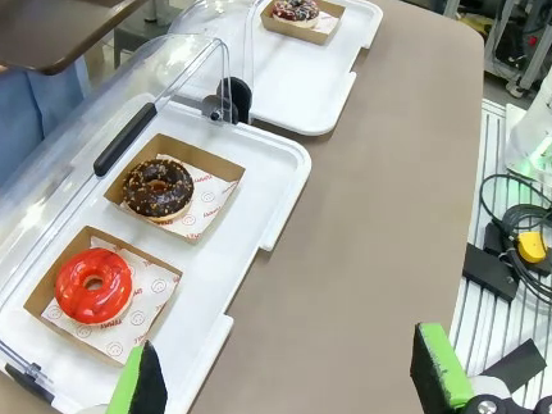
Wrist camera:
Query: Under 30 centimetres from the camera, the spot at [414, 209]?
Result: No.
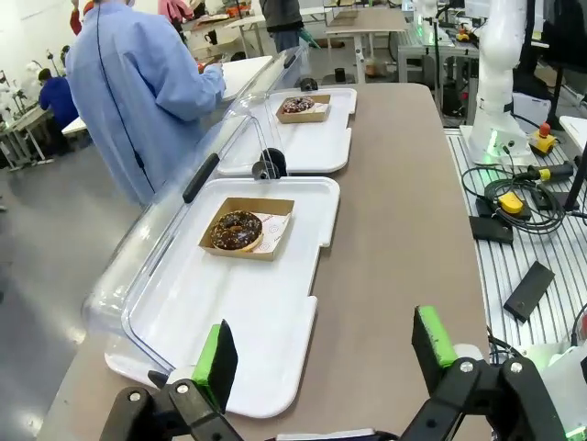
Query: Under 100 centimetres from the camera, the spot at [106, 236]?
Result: No.
